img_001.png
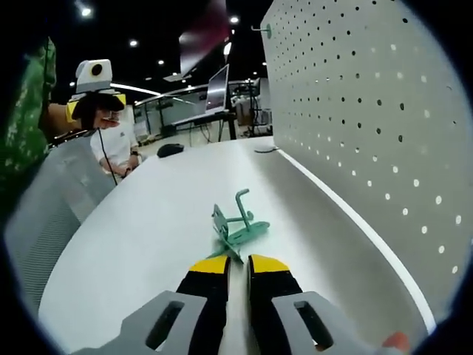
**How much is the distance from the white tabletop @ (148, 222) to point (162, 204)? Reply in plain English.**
Approximately 4.4 cm.

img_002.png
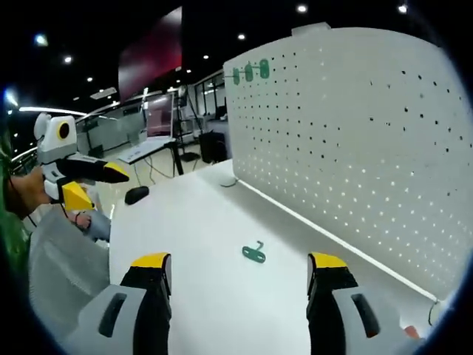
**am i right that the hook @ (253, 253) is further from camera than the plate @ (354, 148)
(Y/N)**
Y

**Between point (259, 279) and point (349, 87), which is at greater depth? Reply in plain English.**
Point (259, 279) is the more distant one.

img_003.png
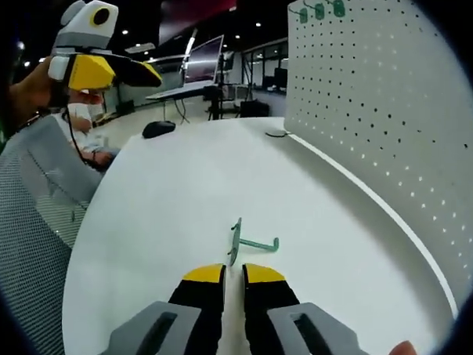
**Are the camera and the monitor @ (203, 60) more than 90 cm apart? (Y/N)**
N

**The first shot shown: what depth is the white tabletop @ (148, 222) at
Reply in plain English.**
Estimated at 17.6 cm.

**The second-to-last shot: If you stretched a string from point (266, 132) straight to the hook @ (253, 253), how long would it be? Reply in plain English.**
That's roughly 24.3 cm.

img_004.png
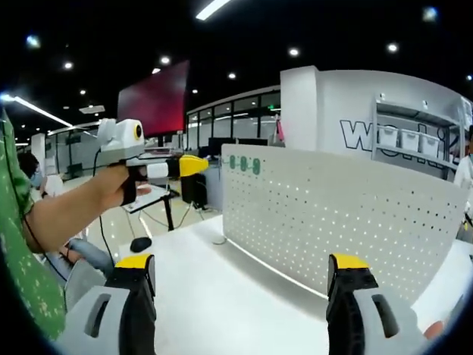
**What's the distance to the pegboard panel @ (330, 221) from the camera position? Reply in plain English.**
Roughly 29.1 cm from the viewpoint.

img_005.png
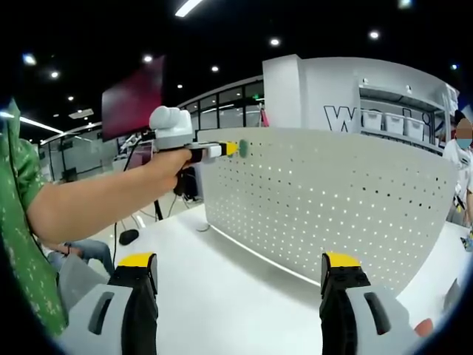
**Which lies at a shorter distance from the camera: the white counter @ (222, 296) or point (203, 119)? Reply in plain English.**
The white counter @ (222, 296) is nearer.

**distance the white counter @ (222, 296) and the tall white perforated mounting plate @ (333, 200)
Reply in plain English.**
Approximately 33.5 cm.

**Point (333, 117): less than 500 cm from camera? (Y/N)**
Y

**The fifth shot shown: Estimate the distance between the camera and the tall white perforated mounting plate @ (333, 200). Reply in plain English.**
25.4 cm or so.

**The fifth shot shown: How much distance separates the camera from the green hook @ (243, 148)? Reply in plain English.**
It's about 38.1 cm away.

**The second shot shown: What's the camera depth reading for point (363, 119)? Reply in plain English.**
The camera is 14.9 cm from point (363, 119).

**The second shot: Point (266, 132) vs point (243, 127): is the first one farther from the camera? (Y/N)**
N

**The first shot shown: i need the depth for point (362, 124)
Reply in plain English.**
Estimated at 10.7 cm.

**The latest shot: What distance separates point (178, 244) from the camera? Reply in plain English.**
Its depth is about 50.1 cm.

